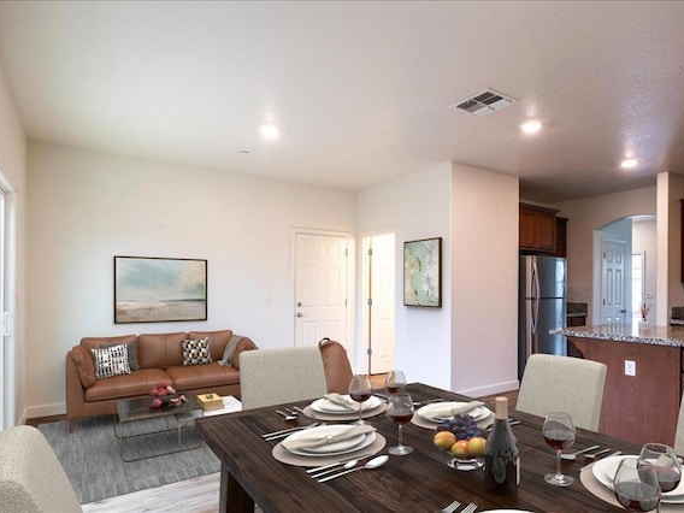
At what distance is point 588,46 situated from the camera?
8.09 ft

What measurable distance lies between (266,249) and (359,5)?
12.7 feet

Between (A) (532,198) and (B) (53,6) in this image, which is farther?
(A) (532,198)

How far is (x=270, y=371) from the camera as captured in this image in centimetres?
212

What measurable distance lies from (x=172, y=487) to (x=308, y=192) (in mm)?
4077

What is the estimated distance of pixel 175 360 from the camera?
15.3 ft

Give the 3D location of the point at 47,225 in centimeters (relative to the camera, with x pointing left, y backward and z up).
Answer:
(296, -443, 31)

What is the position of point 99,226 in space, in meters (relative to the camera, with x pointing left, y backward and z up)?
(2.57, -4.66, 0.31)

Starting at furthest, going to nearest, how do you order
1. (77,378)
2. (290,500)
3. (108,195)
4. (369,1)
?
(108,195) → (77,378) → (369,1) → (290,500)

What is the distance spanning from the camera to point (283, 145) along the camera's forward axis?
4.31m

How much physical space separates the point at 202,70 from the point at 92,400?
113 inches

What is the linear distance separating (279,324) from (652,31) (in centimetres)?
468

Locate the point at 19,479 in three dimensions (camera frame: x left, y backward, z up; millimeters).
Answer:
(527, -720, -366)

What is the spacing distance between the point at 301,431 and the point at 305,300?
4.54m

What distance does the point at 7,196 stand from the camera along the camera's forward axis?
3487 millimetres

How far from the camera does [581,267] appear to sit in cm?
676

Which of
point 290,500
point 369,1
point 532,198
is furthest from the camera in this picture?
point 532,198

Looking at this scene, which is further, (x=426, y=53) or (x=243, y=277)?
(x=243, y=277)

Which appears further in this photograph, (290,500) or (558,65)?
(558,65)

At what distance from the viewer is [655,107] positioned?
3.31 m

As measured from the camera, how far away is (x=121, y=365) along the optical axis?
4.22 meters

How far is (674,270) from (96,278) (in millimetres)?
6536

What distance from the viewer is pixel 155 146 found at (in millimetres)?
4426
